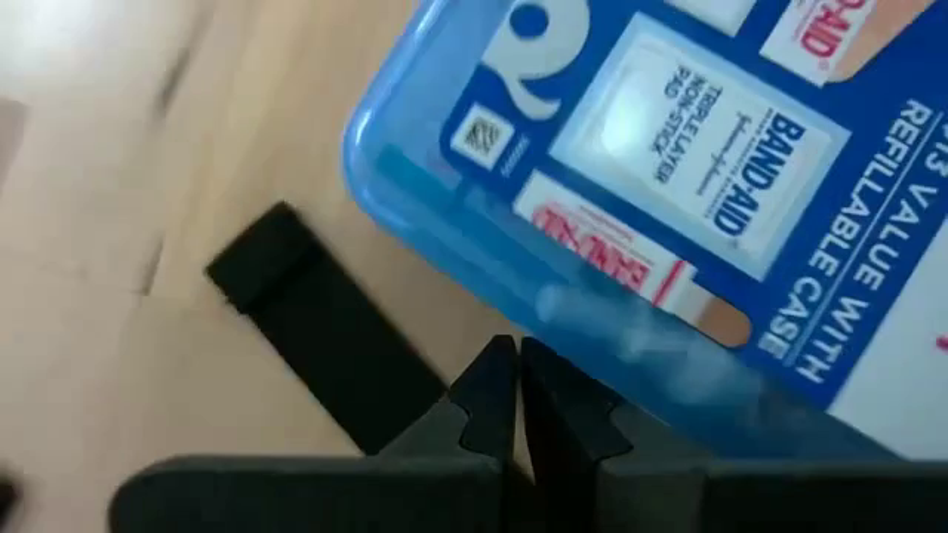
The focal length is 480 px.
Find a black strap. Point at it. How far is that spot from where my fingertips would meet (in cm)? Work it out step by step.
Where the fingertips would meet: at (522, 354), depth ≈ 11.0 cm
Black strap: at (277, 274), depth ≈ 11.1 cm
Forward = object depth − fingertip depth = 11.1 − 11.0 = 0.1 cm
Right of the fingertips ≈ -5.7 cm
Down from the fingertips ≈ -1.8 cm
Straight-line distance = √(forward² + right² + down²) = √(0.1² + (-5.7)² + (-1.8)²) = 6.0 cm
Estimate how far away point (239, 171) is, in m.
0.113
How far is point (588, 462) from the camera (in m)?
0.060
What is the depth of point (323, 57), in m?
0.113
